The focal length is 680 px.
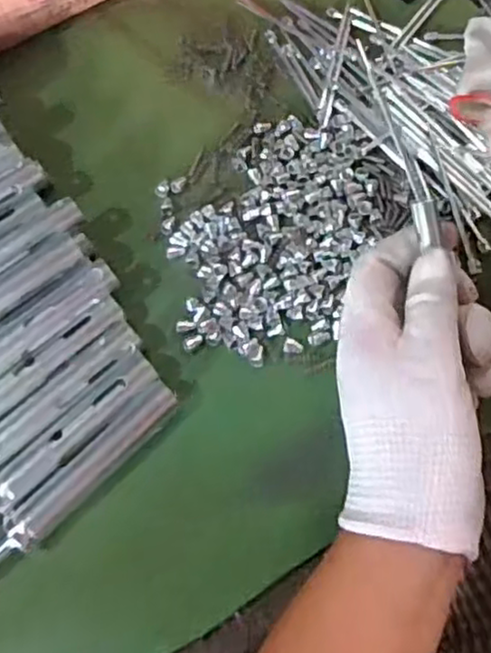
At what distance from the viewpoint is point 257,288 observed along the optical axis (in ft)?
1.199

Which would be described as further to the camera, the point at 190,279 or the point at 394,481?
the point at 190,279

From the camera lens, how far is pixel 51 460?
1.143 feet

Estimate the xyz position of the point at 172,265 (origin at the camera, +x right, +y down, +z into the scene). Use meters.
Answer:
(-0.039, -0.036, 0.380)

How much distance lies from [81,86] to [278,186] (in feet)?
0.492

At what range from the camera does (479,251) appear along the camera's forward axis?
1.150 ft

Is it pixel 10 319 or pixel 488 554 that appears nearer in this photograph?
pixel 10 319

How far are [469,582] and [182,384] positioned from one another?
217 millimetres

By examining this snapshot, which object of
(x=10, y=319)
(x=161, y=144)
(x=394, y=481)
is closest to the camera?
(x=394, y=481)

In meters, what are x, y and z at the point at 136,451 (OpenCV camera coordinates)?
(-0.050, 0.054, 0.352)

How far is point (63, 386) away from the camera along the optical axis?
359 mm

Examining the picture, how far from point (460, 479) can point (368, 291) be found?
86 mm

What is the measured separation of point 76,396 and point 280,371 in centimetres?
9.9

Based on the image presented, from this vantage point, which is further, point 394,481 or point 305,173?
point 305,173

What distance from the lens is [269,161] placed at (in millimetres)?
385

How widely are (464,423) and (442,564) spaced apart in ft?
0.165

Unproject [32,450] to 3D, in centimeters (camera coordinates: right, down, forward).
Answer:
(-9.7, 5.2, 35.0)

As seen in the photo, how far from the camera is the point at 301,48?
1.335 ft

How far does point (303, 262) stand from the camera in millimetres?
364

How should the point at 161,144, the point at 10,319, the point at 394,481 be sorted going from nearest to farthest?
the point at 394,481, the point at 10,319, the point at 161,144

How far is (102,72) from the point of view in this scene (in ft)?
1.379

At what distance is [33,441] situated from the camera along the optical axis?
352mm
